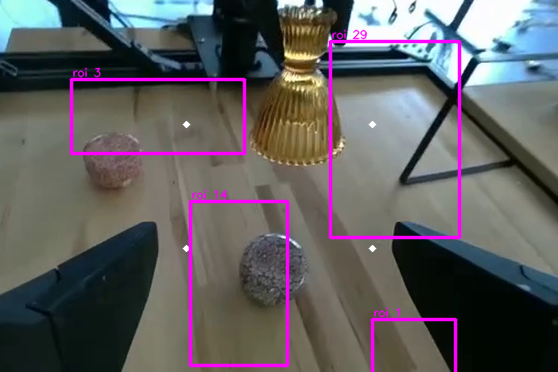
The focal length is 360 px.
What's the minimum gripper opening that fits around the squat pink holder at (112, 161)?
5.9 centimeters

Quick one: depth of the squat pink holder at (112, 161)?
38.4 centimeters

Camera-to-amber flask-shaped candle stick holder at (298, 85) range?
23.4 centimeters

